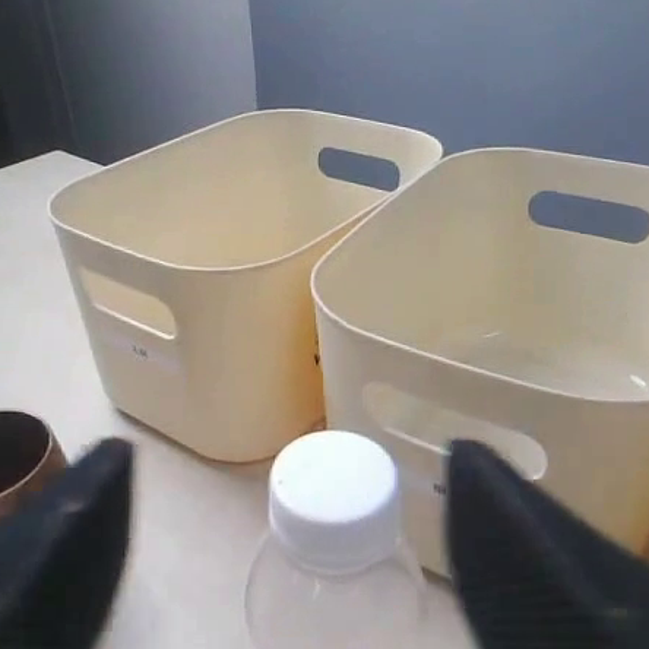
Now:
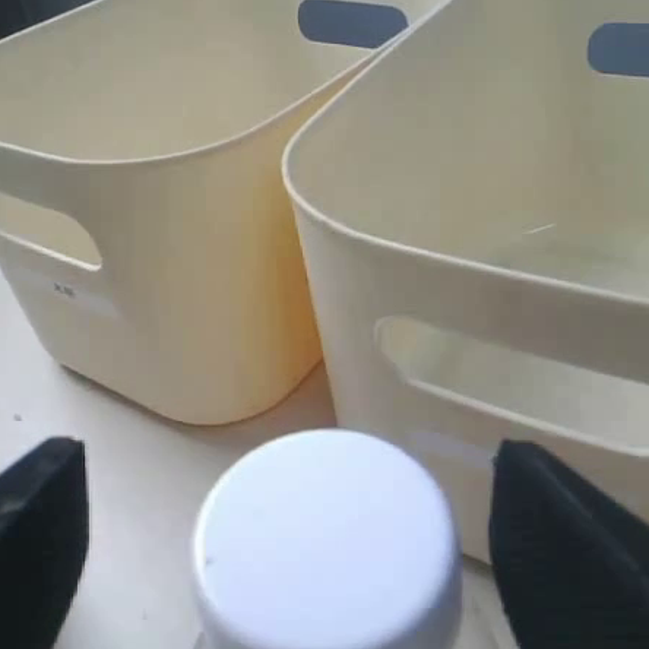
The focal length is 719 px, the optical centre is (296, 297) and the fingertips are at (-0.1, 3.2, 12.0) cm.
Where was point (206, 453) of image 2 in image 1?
[229, 483]
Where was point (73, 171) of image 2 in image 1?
[172, 272]
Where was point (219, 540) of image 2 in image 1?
[284, 471]
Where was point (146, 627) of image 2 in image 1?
[184, 604]
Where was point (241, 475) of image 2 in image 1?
[293, 450]
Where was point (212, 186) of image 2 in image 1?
[262, 289]
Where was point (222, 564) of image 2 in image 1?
[287, 483]
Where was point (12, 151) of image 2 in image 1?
[129, 253]
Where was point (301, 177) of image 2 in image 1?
[323, 288]
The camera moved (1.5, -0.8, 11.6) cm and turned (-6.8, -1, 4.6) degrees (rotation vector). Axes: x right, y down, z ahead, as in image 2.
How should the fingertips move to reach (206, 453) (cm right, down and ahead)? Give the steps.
Same point in image 1: (229, 483)
Lens distortion: small
Corrected for the turn = (229, 483) rotated by (6.8, 1, -4.6) degrees = (254, 398)
Parallax in y = 398 - 453 = -55 px
Pixels from centre = 398 - 297 = 101 px
Depth = (focal length * move down - pixels from centre * move ahead) / parallax = (719 * (-0.8) - 101 * 11.6) / (-55) = (-575.2 - 1171.6) / (-55) = -1746.8 / (-55) = 31.8 cm
Right of the camera = (x - centre x) * depth / focal length = (206 - 296) * 31.8 / 719 = -4.0 cm
Down from the camera = (y - centre y) * depth / focal length = (453 - 297) * 31.8 / 719 = 6.9 cm
From the fingertips = (right, down, depth) - fingertips = (-4.0, 6.9, 31.8) - (-0.1, 3.2, 12.0) = (-3.9, 3.7, 19.8) cm
Between the fingers? no
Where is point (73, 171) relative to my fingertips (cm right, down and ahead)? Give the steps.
Same point in image 1: (172, 272)
Lens distortion: small
Corrected for the turn = (172, 272) rotated by (6.8, 1, -4.6) degrees = (179, 196)
Parallax in x = 179 - 73 = 106 px
Pixels from centre = 179 - 296 = -117 px
Depth = (focal length * move right - pixels from centre * move ahead) / parallax = (719 * 1.5 - (-117) * 11.6) / 106 = (1078.5 - (-1357.2)) / 106 = 2435.7 / 106 = 23.0 cm
Right of the camera = (x - centre x) * depth / focal length = (73 - 296) * 23.0 / 719 = -7.1 cm
Down from the camera = (y - centre y) * depth / focal length = (171 - 297) * 23.0 / 719 = -4.0 cm
From the fingertips = (right, down, depth) - fingertips = (-7.1, -4.0, 23.0) - (-0.1, 3.2, 12.0) = (-7.0, -7.2, 11.0) cm
Between the fingers? no
